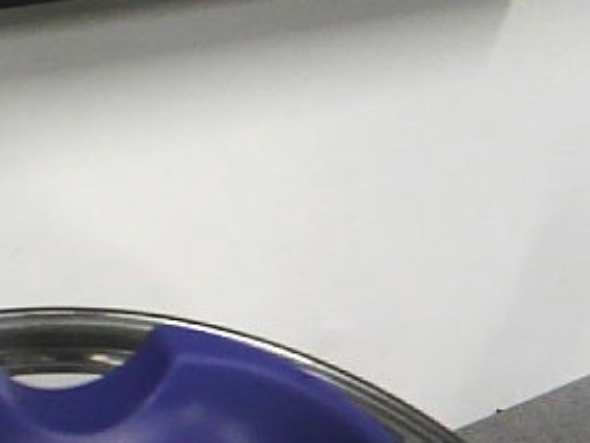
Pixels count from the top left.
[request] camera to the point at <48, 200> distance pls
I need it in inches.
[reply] Approximately 15.2in
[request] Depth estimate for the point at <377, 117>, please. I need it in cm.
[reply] Approximately 47.6cm
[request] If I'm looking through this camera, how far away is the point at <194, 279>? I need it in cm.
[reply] Approximately 44.6cm
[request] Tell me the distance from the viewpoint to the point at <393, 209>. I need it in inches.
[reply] Approximately 19.9in
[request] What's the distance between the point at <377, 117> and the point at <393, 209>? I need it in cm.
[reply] Approximately 5.2cm
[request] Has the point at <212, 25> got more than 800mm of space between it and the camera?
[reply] No
